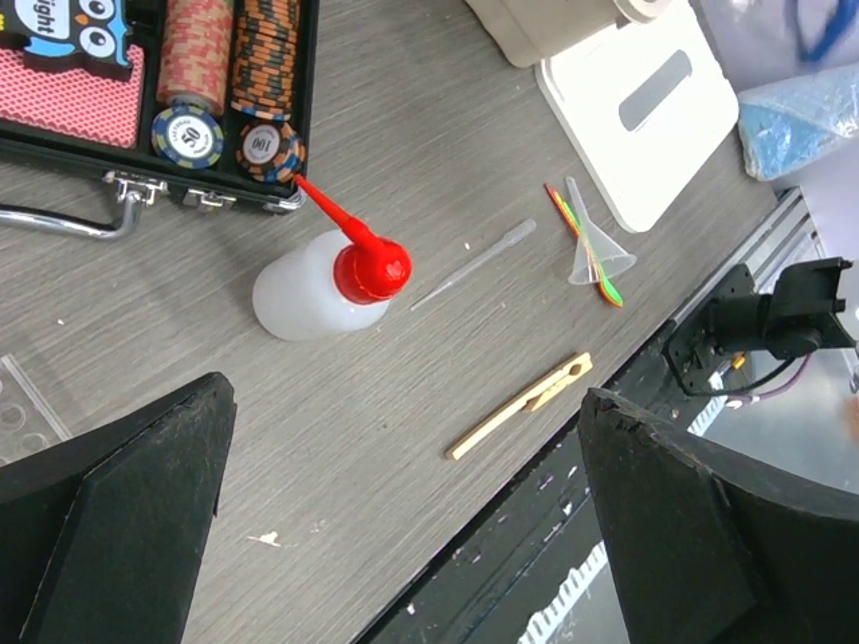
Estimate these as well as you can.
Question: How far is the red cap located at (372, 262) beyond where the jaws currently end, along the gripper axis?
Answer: Approx. 12.5 centimeters.

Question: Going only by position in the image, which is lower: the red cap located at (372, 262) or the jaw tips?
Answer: The jaw tips.

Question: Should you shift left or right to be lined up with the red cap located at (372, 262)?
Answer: Left.

